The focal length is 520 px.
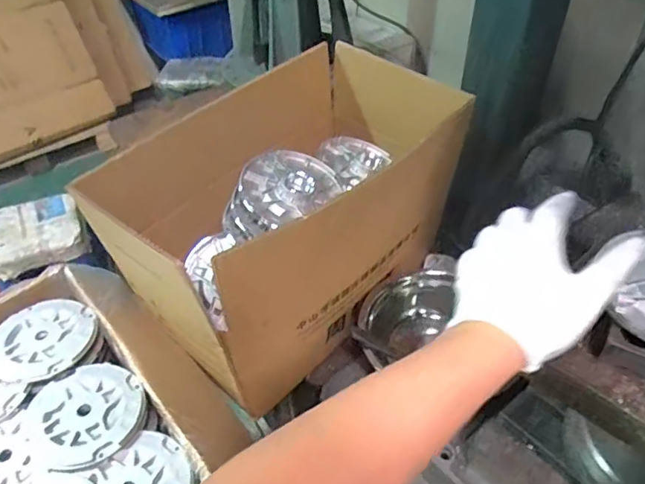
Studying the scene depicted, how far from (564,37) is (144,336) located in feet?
3.664

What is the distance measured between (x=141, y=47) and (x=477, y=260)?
2.564 meters

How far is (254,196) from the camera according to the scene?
2.041ft

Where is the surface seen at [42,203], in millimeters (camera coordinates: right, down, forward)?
(-914, -125, 1683)

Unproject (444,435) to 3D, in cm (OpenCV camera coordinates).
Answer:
(8.0, 12.7, 34.0)

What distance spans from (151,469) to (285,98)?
566 mm

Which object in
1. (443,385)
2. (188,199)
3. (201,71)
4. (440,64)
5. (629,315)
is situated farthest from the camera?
(201,71)

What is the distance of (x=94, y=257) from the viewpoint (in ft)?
5.205

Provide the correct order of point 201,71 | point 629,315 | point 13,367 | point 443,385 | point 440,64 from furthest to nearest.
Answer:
point 201,71 > point 440,64 > point 13,367 > point 629,315 > point 443,385

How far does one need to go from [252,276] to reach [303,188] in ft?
0.448

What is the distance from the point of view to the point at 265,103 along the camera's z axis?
0.818 metres

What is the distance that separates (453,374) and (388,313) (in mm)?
423

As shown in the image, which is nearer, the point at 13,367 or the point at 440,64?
the point at 13,367

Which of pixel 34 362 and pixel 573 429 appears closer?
pixel 573 429

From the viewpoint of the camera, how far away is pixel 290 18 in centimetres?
87.7

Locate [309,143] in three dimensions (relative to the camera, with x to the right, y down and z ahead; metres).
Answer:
(-0.023, -0.171, 0.904)

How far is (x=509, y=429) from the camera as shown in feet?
2.088

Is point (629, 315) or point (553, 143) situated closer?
point (629, 315)

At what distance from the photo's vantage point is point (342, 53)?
0.812 metres

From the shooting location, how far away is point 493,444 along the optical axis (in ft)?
1.992

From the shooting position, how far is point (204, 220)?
0.838 m

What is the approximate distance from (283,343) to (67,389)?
27.7 centimetres

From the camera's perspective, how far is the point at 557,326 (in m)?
0.358
